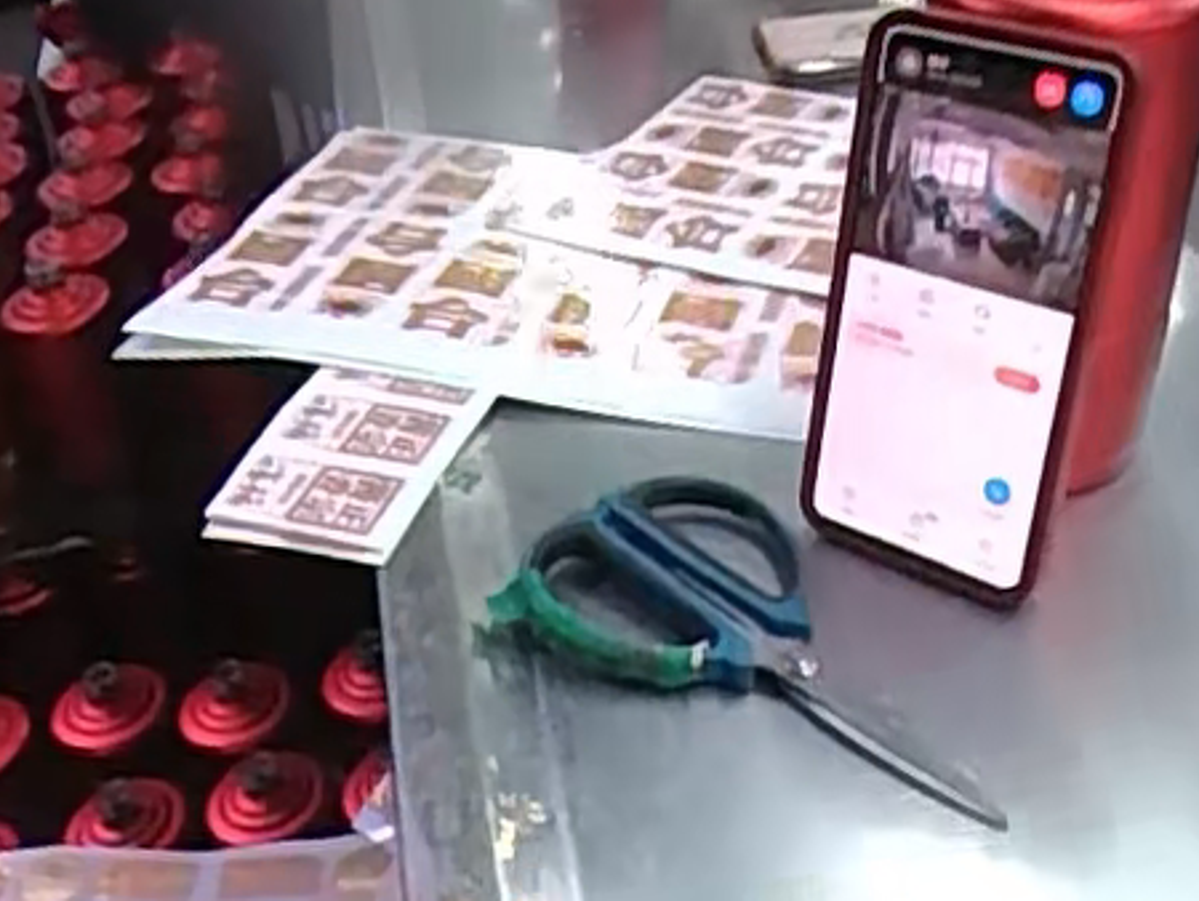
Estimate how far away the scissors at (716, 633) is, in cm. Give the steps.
Edges: (489, 619), (1006, 819)
Actual size parallel to the image plane ≈ 16.7 cm
Apparent size = √((1006 − 489)² + (819 − 619)²) = 554 px
Focal length ≈ 1590 px
Depth = focal length × actual size / apparent size = 1590 × 16.7 / 554 = 47.9 cm
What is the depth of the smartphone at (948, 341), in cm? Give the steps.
Edges: (1007, 29), (908, 573)
Actual size parallel to the image plane ≈ 16.4 cm
Apparent size = √((1007 − 908)² + (573 − 29)²) = 553 px
Depth = focal length × actual size / apparent size = 1590 × 16.4 / 553 = 47.2 cm
